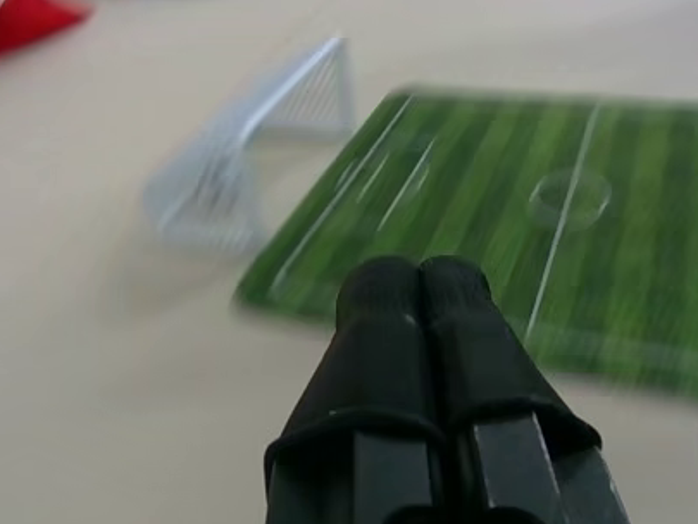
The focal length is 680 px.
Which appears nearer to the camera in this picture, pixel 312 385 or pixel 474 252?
pixel 312 385

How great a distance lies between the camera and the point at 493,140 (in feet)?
1.20

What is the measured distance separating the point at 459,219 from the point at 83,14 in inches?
21.40

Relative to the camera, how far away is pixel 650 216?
292mm

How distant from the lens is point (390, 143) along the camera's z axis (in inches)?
15.06

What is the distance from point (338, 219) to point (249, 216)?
0.153ft

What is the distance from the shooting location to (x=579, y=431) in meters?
0.07

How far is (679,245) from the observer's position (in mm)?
273

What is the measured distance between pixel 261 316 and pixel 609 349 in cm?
13.8

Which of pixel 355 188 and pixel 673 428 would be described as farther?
pixel 355 188

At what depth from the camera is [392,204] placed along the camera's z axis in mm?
335

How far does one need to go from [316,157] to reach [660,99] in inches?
7.59

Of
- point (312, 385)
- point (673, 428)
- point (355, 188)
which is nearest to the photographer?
point (312, 385)

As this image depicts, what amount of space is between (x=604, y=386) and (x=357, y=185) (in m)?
0.17

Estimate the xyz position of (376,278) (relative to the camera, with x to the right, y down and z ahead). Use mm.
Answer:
(4, 2, 91)

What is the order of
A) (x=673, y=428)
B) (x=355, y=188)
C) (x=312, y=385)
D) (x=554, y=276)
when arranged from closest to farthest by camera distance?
(x=312, y=385)
(x=673, y=428)
(x=554, y=276)
(x=355, y=188)

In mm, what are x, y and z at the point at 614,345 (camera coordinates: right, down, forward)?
(94, 30, 239)

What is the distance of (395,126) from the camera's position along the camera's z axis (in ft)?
1.31

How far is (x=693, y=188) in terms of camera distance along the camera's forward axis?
0.30m

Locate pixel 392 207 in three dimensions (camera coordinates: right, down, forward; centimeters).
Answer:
(2.1, -2.7, 33.3)

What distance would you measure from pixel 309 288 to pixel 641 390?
13.9 centimetres

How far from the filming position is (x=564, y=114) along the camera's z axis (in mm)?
375

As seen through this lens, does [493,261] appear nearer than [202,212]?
Yes
